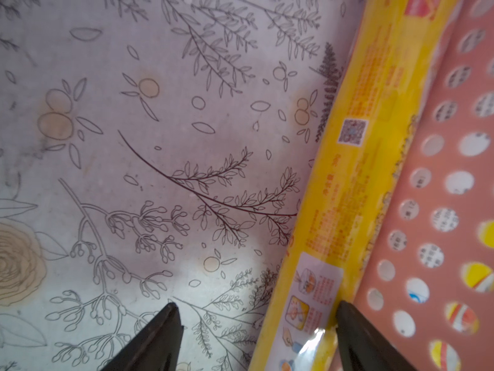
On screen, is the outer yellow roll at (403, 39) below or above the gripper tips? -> above
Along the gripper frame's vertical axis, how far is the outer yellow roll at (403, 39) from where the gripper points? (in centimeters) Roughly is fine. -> up 10 cm
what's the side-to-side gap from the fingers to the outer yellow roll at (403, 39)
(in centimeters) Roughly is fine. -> right 5 cm
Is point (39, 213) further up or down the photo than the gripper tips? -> up
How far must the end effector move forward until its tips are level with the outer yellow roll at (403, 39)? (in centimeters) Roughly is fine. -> 3 cm
